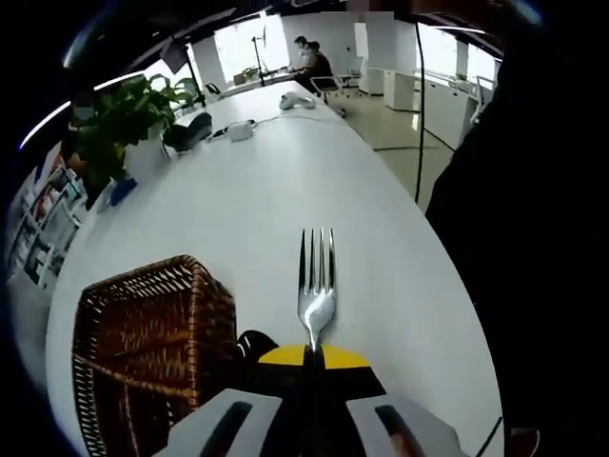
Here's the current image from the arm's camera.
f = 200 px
| farther item, the spot at pixel 429,193 vs the spot at pixel 437,369 | The spot at pixel 429,193. |
| direct distance the spot at pixel 324,90–the spot at pixel 273,192 | 2.546 metres. |
| depth to the spot at pixel 323,181 | 0.243 metres. |
